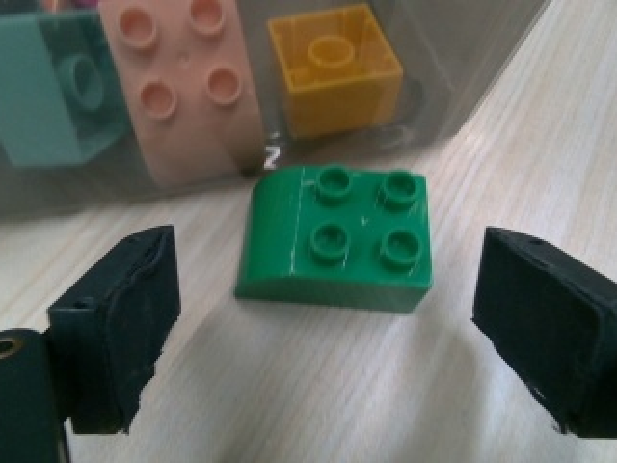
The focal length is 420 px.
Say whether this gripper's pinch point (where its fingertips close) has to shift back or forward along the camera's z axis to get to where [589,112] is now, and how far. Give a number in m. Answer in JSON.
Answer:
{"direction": "forward", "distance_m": 0.035}

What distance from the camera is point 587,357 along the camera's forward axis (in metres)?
0.06

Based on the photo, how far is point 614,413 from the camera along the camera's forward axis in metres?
0.06

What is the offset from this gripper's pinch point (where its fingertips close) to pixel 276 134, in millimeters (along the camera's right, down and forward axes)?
(-14, -34, 1)

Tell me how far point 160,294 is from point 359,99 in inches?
2.66

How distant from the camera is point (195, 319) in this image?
0.11m

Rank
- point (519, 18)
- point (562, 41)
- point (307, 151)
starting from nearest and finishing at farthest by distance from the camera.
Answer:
1. point (519, 18)
2. point (307, 151)
3. point (562, 41)

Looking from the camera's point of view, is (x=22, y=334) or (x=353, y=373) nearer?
(x=22, y=334)

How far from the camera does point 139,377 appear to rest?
0.241 ft

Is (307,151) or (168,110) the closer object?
(168,110)

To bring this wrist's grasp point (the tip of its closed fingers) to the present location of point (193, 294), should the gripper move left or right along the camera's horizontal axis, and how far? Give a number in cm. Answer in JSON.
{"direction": "left", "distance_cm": 3.6}

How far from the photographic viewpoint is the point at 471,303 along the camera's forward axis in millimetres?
114

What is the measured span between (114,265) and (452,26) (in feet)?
0.28

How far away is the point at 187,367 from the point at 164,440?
17 mm

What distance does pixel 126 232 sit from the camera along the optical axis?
0.403 ft

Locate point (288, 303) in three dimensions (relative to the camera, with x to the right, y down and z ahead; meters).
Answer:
(-0.006, 0.020, 0.113)

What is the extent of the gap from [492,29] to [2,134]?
0.11 m

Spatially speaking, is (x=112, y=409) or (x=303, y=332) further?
(x=303, y=332)

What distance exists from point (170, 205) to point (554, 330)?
0.10 m

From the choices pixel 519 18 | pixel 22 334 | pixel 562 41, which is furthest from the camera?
pixel 562 41

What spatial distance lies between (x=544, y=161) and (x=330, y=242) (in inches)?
3.33

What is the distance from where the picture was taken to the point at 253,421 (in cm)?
9.9

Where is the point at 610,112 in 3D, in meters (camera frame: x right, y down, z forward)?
(0.105, -0.041, 0.149)

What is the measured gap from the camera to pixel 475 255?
12.1cm

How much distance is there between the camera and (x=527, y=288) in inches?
2.98

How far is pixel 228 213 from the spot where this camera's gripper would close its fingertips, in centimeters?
3.4

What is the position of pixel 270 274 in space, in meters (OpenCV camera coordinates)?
(-0.009, 0.010, 0.101)
